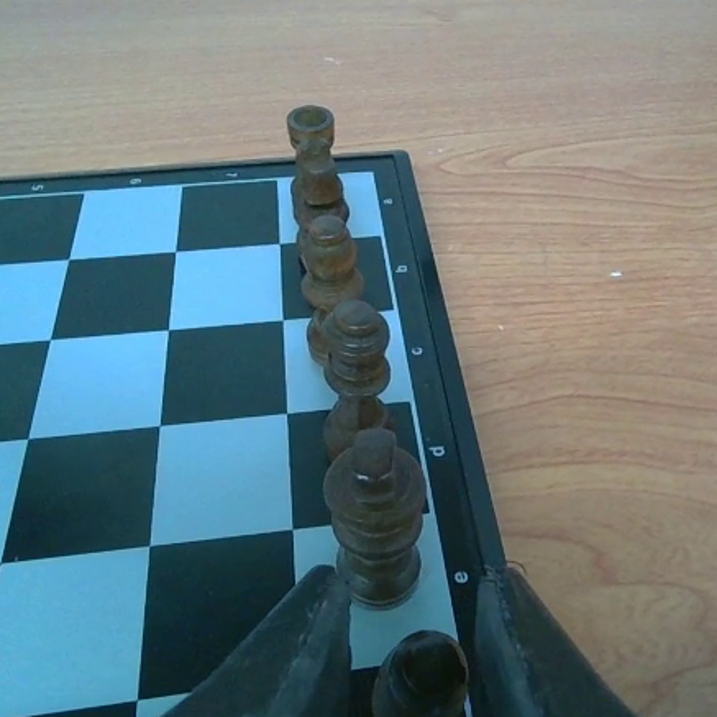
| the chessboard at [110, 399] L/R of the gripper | Left |
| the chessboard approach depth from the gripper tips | 2.9 inches |
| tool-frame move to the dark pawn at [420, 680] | Right by 0.0 inches; down by 0.1 inches; back by 0.4 inches |
